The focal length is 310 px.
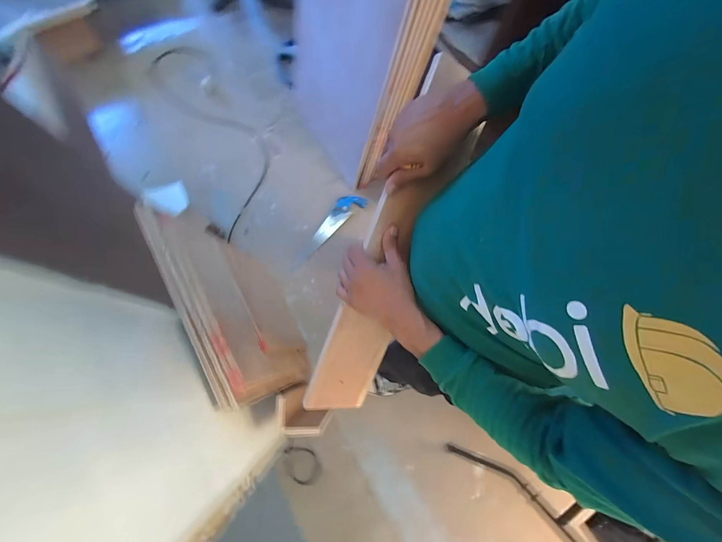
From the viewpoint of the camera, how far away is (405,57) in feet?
3.40

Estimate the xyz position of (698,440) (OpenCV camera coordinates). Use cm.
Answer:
(19.3, 9.7, 17.6)

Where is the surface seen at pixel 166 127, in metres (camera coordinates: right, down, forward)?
(-0.891, -0.657, 1.412)

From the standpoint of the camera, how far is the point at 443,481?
123.4 cm

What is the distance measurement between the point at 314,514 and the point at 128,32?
8.104 ft

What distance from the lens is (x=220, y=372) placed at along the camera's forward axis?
0.75 meters

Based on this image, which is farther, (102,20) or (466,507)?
(102,20)

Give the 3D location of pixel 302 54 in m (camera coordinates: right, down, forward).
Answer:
(-0.317, -1.173, 1.668)

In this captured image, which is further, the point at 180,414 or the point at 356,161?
the point at 356,161

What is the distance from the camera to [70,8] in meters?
1.41

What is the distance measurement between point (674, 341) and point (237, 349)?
2.680 ft

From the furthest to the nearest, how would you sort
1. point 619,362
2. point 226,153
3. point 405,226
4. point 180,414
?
point 226,153
point 180,414
point 405,226
point 619,362

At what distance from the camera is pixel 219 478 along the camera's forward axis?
2.106 ft

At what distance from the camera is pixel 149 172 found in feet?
4.36

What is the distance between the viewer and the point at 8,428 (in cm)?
36.2

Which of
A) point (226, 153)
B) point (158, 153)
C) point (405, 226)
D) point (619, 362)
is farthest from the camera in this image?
point (226, 153)

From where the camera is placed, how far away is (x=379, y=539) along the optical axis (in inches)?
46.05

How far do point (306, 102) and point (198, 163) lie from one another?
2.103ft

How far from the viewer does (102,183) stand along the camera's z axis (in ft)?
2.34

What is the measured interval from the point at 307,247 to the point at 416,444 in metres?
0.97

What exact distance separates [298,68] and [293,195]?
71.9 centimetres

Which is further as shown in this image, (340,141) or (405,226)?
(340,141)

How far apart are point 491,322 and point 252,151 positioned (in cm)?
153.6
